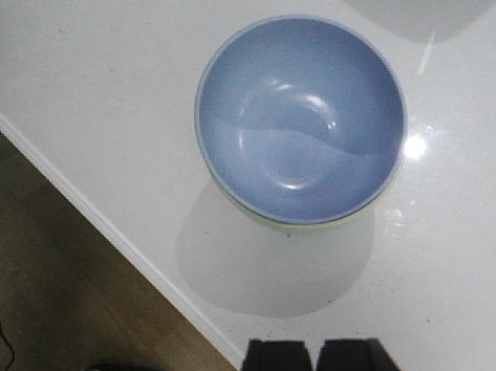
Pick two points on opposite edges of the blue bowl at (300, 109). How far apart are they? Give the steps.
Physical span ≈ 13.5 cm
Edge pixels: (195, 119), (404, 119)
Apparent span = 404 - 195 = 209 px
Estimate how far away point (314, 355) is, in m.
0.349
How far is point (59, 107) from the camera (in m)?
0.417
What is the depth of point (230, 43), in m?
0.326
